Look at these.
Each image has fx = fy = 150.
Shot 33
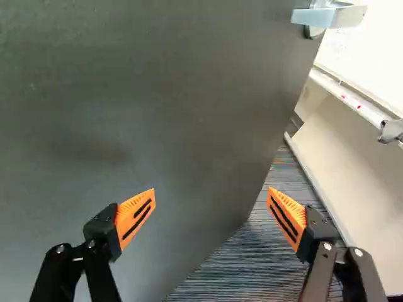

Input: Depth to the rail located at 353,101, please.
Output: ~69.8 cm
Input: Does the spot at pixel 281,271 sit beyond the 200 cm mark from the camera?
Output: No
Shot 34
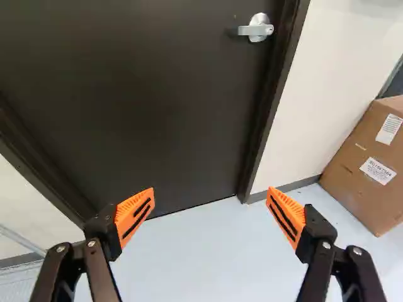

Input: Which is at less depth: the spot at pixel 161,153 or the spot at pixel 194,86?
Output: The spot at pixel 194,86
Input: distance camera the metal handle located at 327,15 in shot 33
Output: ~13.8 cm
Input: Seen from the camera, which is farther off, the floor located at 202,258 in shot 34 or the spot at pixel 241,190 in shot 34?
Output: The spot at pixel 241,190 in shot 34
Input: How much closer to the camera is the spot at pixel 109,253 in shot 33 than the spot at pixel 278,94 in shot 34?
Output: 49.3 cm
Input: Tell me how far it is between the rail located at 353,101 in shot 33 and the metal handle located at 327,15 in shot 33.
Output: ~81.4 cm
